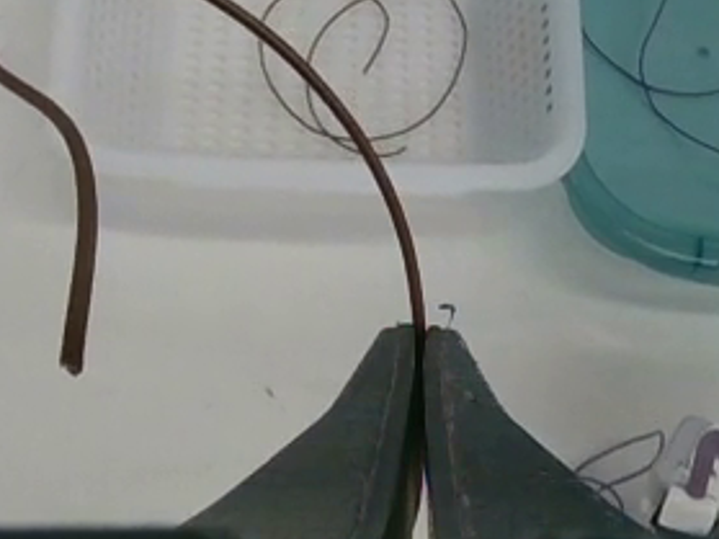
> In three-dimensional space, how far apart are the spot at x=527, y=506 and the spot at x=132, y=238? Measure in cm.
51.7cm
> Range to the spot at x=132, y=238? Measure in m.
0.577m
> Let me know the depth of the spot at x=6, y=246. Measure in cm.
57.1cm
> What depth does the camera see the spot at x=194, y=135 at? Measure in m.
0.593m
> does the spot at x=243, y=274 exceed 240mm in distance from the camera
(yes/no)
yes
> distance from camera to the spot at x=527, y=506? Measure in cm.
8.3cm
